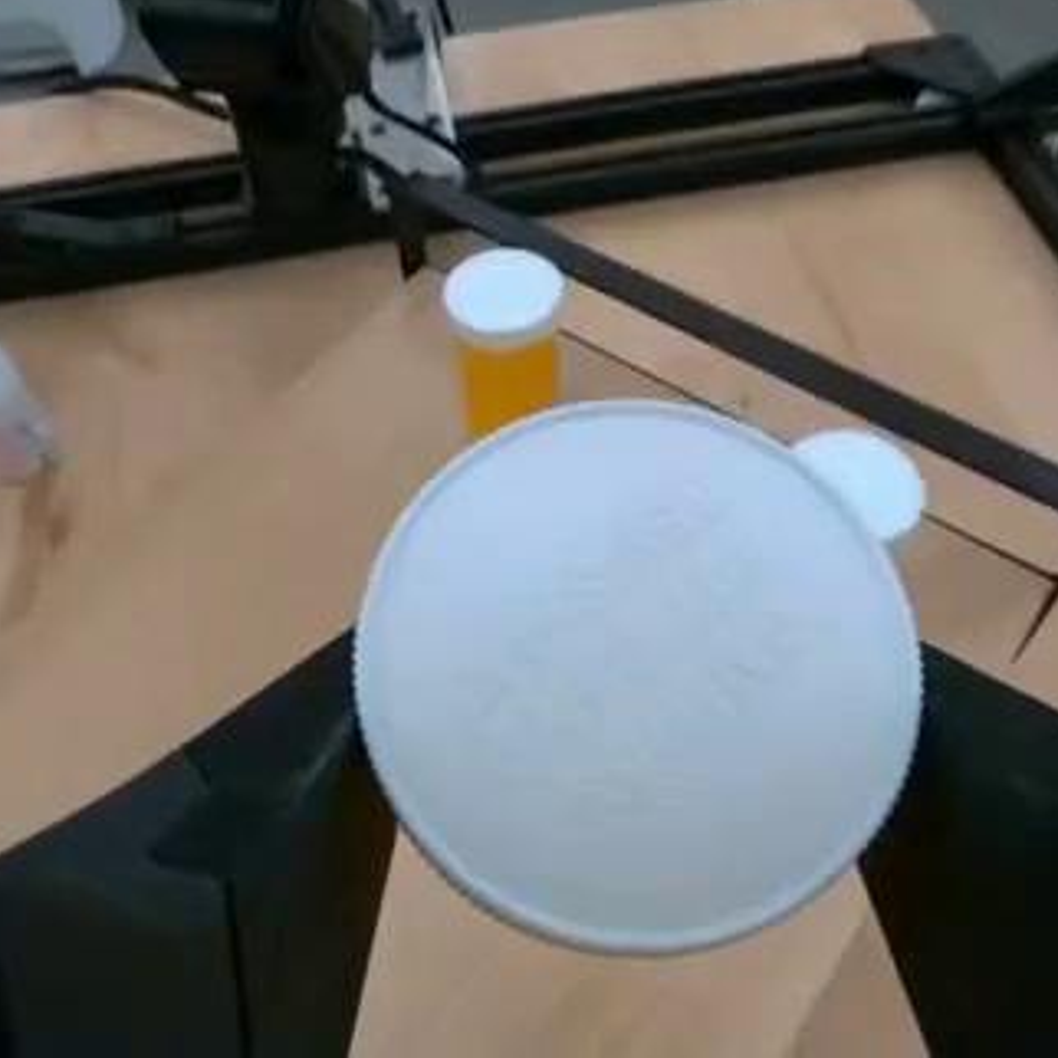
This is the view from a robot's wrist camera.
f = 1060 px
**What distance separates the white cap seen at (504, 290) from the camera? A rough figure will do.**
Close to 23 centimeters.

